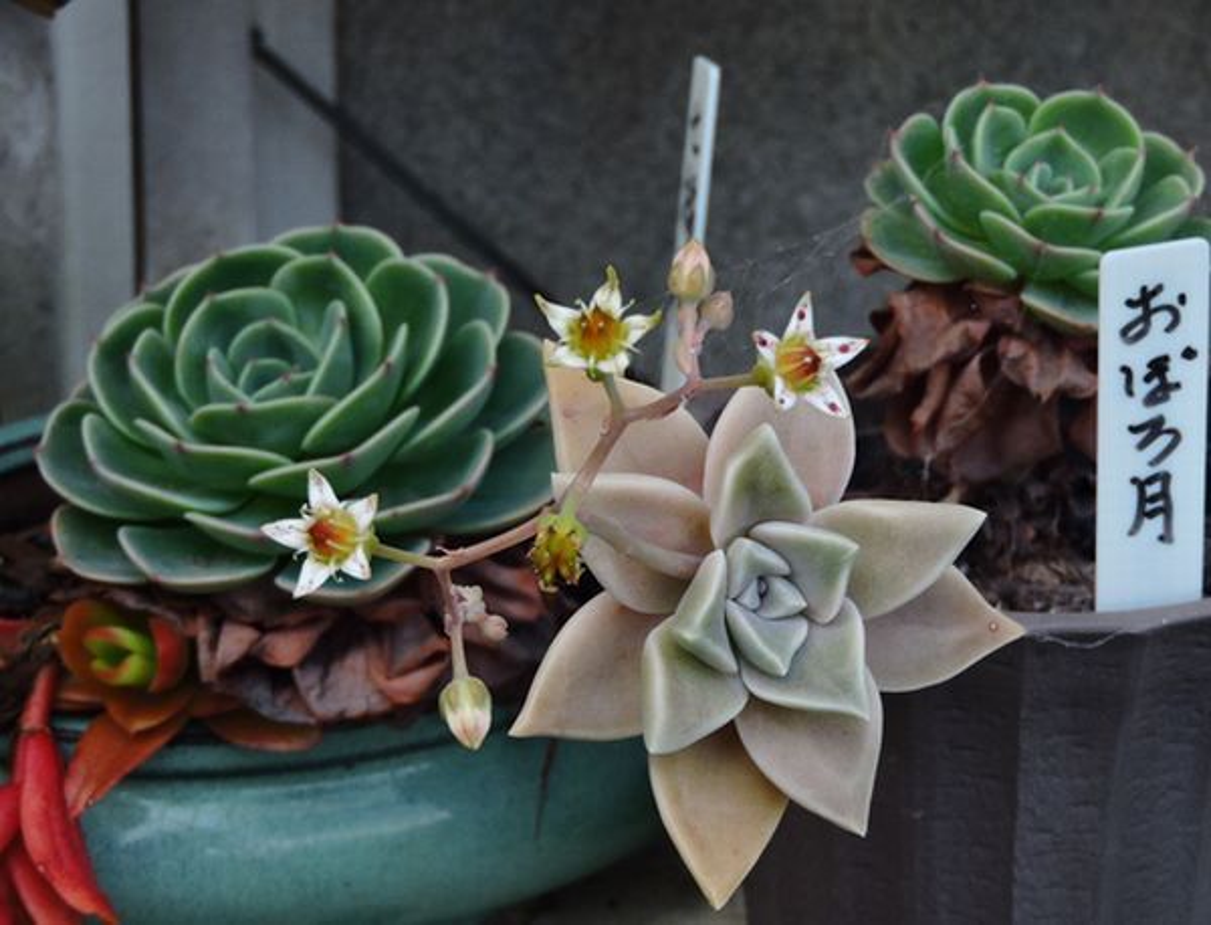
distance camera to the thick fleshy leaf at (x=717, y=810):
13.2 in
Euclidean the thick fleshy leaf at (x=717, y=810)–the green succulent rosette at (x=297, y=408):
4.4 in
the green succulent rosette at (x=297, y=408) depth estimate:
16.0 in
deeper of the spot at (x=116, y=711) and the spot at (x=663, y=711):
the spot at (x=116, y=711)
measured depth of the spot at (x=249, y=689):
16.1 in
